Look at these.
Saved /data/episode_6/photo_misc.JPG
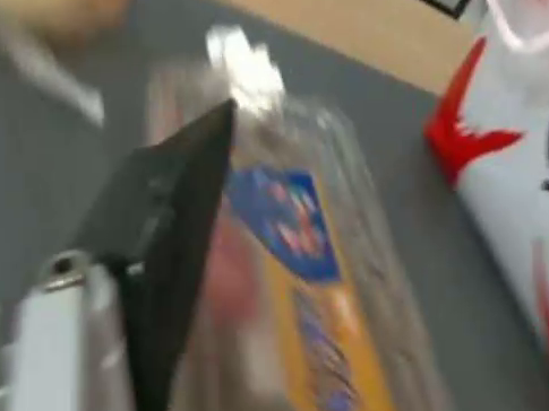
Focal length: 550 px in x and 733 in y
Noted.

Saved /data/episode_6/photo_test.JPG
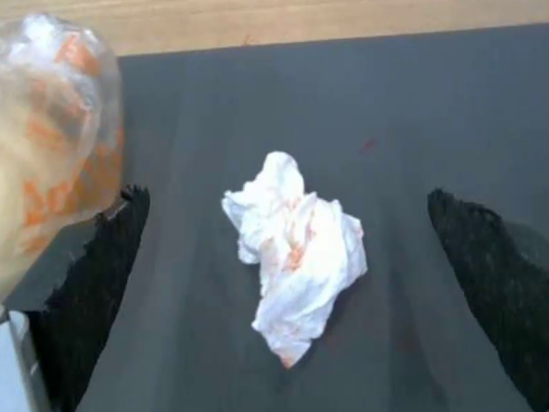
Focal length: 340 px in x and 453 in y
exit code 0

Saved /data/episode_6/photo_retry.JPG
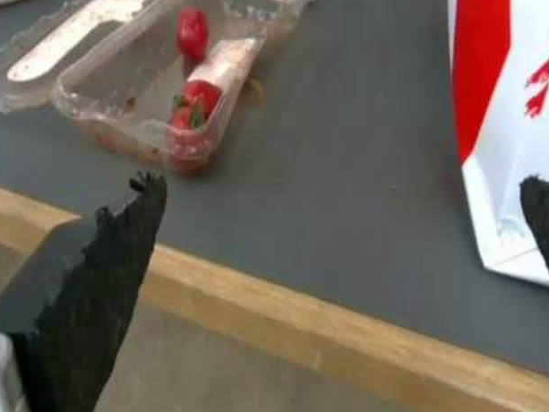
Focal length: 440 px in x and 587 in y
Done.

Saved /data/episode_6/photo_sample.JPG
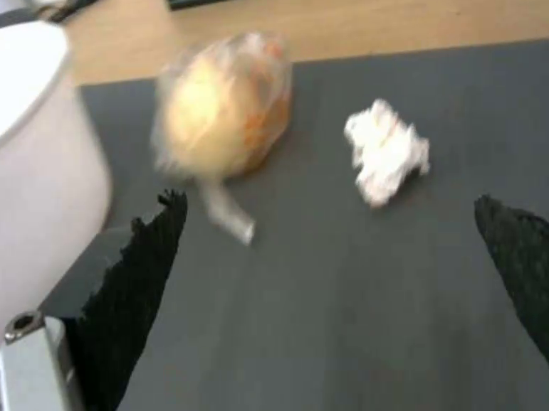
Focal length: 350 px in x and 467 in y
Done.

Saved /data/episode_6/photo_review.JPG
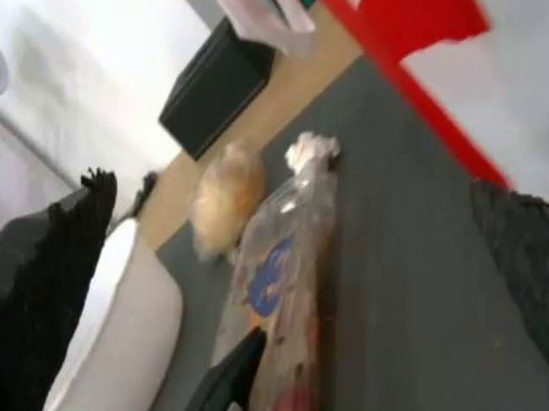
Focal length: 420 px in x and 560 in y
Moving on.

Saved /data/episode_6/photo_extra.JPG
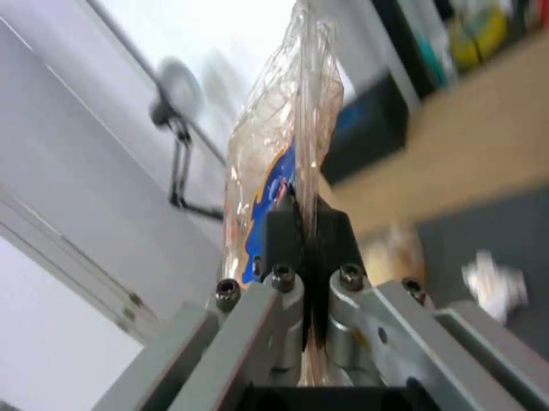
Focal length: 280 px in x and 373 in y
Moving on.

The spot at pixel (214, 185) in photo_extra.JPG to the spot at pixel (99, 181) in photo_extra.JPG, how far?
18.5 inches
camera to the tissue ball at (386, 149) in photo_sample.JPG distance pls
8.1 inches
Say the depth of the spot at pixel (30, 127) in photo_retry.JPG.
11.3 inches
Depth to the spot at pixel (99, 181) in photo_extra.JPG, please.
44.3 inches
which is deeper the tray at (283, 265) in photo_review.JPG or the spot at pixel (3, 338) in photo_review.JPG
The tray at (283, 265) in photo_review.JPG
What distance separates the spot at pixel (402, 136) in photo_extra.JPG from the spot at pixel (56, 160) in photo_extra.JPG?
46.7 inches
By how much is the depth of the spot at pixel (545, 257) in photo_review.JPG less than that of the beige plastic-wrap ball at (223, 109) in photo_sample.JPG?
5.9 inches
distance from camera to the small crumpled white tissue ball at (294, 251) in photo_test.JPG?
4.5 inches
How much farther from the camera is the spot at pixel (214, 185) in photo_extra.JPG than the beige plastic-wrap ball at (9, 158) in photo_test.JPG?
40.4 inches
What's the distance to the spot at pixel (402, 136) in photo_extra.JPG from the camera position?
24.3 inches
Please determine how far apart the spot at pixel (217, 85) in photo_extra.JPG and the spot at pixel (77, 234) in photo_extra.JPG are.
27.1 inches
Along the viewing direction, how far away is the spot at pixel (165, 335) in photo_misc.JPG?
4.0 inches
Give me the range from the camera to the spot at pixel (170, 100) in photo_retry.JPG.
11.9 inches
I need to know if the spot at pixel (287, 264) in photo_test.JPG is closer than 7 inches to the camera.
Yes
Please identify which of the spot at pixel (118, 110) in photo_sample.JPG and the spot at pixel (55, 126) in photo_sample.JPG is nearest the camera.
The spot at pixel (55, 126) in photo_sample.JPG
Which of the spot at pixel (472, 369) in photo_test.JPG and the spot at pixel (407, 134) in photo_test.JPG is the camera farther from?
The spot at pixel (407, 134) in photo_test.JPG
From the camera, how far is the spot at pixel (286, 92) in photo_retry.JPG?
12.7 inches
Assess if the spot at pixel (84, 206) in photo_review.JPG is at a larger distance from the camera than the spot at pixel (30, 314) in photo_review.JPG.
Yes
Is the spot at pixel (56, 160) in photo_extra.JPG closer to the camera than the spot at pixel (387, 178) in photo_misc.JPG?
No
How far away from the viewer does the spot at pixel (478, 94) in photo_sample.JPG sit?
9.5 inches
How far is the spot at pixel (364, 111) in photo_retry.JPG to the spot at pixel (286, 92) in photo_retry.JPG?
2.3 inches
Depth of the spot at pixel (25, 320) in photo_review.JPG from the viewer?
3.3 inches
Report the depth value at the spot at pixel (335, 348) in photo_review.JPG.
11.7 inches
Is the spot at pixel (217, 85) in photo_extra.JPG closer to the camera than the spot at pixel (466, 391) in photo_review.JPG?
No
